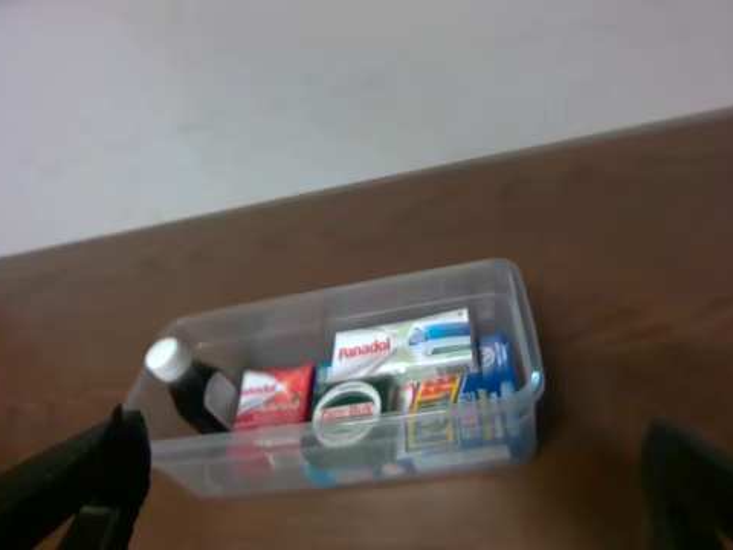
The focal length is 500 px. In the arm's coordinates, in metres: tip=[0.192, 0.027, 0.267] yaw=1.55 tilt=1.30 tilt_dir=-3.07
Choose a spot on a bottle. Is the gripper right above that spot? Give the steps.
Bottle: at (202, 388)
Going straight down, the gripper lands: below the image
Gap right in the image ≈ -0.237 m
Gap up in the image ≈ 0.203 m
Image right, in the arm's axes = (cos(yaw), sin(yaw)) = (cos(1.55), sin(1.55)) = (0.021, 1.000)
Image up, in the arm's axes = (-sin(yaw), cos(yaw)) = (-1.000, 0.021)
Move = gap right × image right + gap up × image up = -0.237 × (0.021, 1.000) + 0.203 × (-1.000, 0.021) = (-0.208, -0.233) m
Goal = tip + move = (0.192, 0.027) + (-0.208, -0.233) = (-0.016, -0.206) m
Distance to move = √((-0.208)² + (-0.233)²) = 0.312 m
Lined up (within 0.02 m)? 0.312 ≥ 0.02, so no
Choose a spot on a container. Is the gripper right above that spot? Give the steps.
Container: at (272, 333)
Going straight down, the gripper lands: below the image
Gap right in the image ≈ -0.187 m
Gap up in the image ≈ 0.260 m
Image right, in the arm's axes = (cos(yaw), sin(yaw)) = (cos(1.55), sin(1.55)) = (0.021, 1.000)
Image up, in the arm's axes = (-sin(yaw), cos(yaw)) = (-1.000, 0.021)
Move = gap right × image right + gap up × image up = -0.187 × (0.021, 1.000) + 0.260 × (-1.000, 0.021) = (-0.264, -0.182) m
Goal = tip + move = (0.192, 0.027) + (-0.264, -0.182) = (-0.072, -0.155) m
Distance to move = √((-0.264)² + (-0.182)²) = 0.321 m
Lined up (within 0.02 m)? 0.321 ≥ 0.02, so no
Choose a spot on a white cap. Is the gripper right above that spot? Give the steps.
White cap: at (168, 356)
Going straight down, the gripper lands: below the image
Gap right in the image ≈ -0.241 m
Gap up in the image ≈ 0.205 m
Image right, in the arm's axes = (cos(yaw), sin(yaw)) = (cos(1.55), sin(1.55)) = (0.021, 1.000)
Image up, in the arm's axes = (-sin(yaw), cos(yaw)) = (-1.000, 0.021)
Move = gap right × image right + gap up × image up = -0.241 × (0.021, 1.000) + 0.205 × (-1.000, 0.021) = (-0.210, -0.237) m
Goal = tip + move = (0.192, 0.027) + (-0.210, -0.237) = (-0.018, -0.210) m
Distance to move = √((-0.210)² + (-0.237)²) = 0.317 m
Lined up (within 0.02 m)? 0.317 ≥ 0.02, so no
